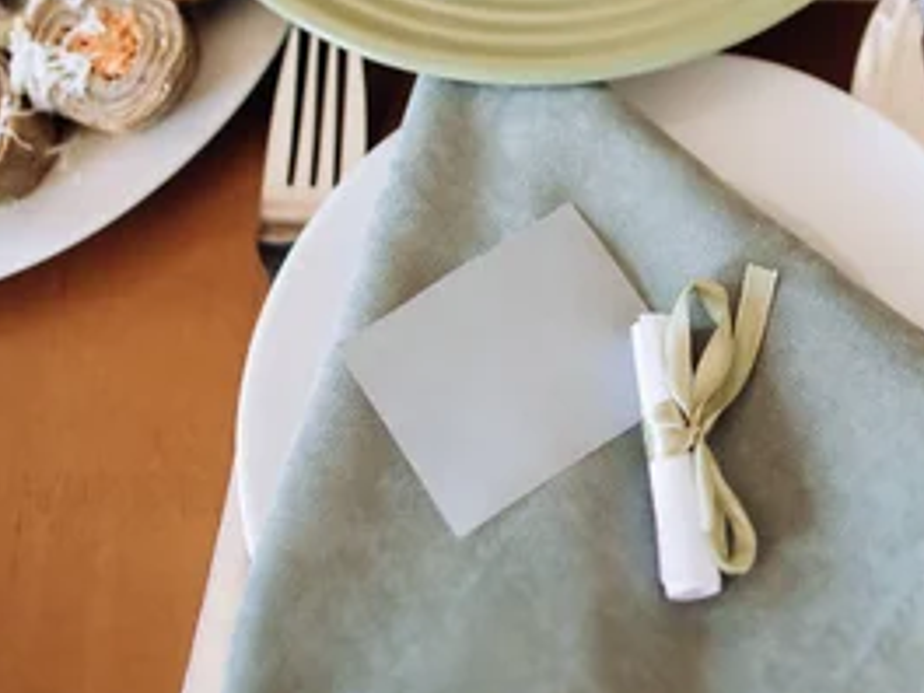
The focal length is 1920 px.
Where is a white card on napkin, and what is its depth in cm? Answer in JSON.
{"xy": [505, 369], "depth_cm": 44.1}
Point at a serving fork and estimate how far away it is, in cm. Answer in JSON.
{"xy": [285, 215], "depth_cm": 49.4}
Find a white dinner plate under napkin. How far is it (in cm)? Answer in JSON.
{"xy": [750, 155], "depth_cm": 48.6}
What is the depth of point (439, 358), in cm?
44.3
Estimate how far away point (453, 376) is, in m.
0.440
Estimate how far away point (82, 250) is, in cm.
50.7
